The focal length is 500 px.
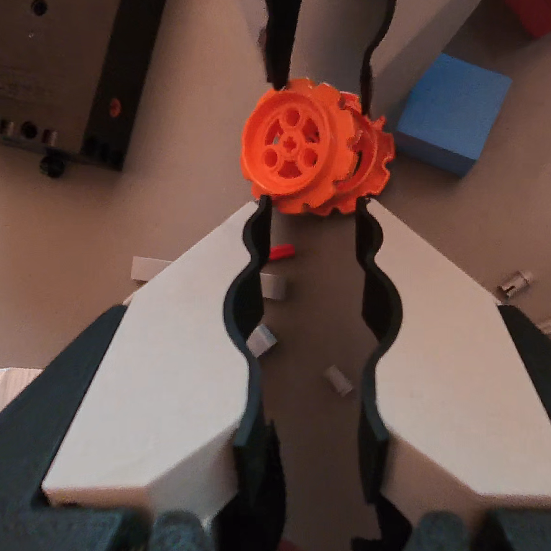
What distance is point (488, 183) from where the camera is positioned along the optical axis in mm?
156

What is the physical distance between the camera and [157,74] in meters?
0.184

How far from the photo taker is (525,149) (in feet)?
0.503

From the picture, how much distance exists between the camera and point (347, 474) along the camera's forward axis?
0.542ft

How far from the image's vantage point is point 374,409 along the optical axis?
0.242 feet

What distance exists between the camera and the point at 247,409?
0.075m

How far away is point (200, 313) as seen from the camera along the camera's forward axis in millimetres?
94

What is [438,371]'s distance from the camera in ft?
0.257

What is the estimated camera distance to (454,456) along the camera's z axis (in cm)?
6.6
